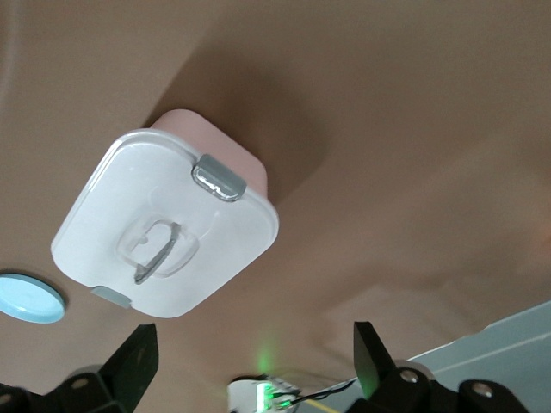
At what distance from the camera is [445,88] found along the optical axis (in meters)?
0.467

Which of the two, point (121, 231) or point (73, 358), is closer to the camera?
point (121, 231)

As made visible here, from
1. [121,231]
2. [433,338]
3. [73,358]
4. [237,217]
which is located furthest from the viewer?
[73,358]

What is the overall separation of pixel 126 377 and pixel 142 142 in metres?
0.300

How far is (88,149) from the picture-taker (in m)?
0.556

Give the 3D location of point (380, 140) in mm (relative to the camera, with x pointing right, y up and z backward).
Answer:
(163, 106, -523)

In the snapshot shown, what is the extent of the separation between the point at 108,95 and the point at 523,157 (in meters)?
0.656

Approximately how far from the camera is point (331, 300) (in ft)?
2.568

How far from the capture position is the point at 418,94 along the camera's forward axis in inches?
18.68

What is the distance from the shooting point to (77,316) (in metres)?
0.881

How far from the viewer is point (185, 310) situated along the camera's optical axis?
0.570m

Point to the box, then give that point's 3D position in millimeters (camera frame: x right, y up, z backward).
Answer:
(112, 224), at (-224, -22, -451)

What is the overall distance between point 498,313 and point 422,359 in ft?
0.837

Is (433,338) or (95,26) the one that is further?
(433,338)

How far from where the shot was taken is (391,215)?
0.615 metres

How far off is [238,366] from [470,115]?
0.902 m

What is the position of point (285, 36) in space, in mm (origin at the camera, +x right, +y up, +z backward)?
(11, 226, -437)

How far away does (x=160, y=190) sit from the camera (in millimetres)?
409
